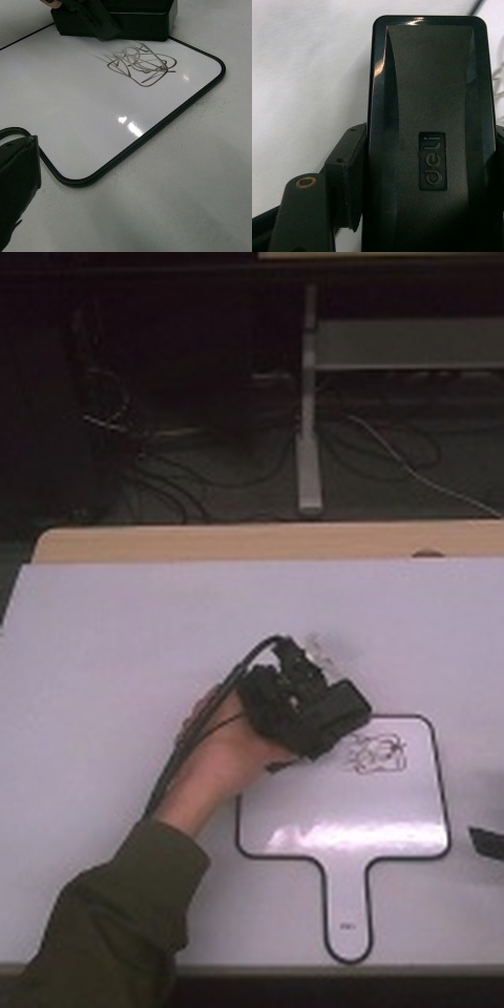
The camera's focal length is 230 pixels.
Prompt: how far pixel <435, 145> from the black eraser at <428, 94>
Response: 0.018 meters

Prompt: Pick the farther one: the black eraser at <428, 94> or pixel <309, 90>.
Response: pixel <309, 90>

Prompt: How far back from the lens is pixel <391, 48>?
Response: 0.085 meters

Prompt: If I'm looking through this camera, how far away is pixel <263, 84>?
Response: 0.142 meters

